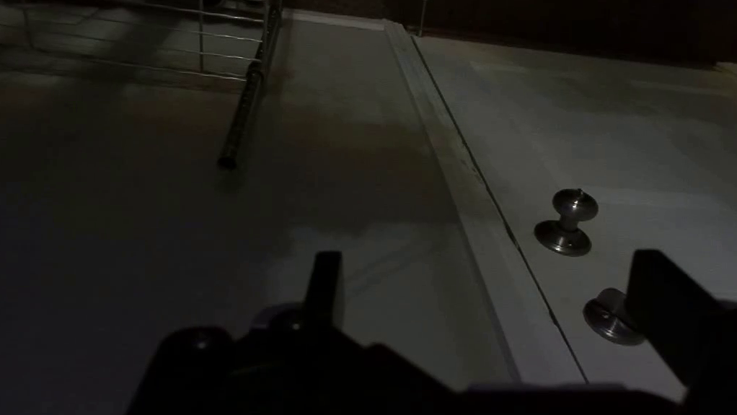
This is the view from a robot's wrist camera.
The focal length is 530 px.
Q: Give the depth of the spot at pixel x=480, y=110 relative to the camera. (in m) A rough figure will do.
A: About 0.96 meters.
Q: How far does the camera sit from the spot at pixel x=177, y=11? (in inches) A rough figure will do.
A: About 48 inches.
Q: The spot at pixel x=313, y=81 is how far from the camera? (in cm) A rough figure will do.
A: About 98 centimeters.
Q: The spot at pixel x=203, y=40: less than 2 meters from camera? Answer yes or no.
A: Yes.
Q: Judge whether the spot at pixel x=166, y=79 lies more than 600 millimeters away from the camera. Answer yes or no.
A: Yes.
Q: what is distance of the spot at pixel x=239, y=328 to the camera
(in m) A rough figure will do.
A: About 0.44 meters.
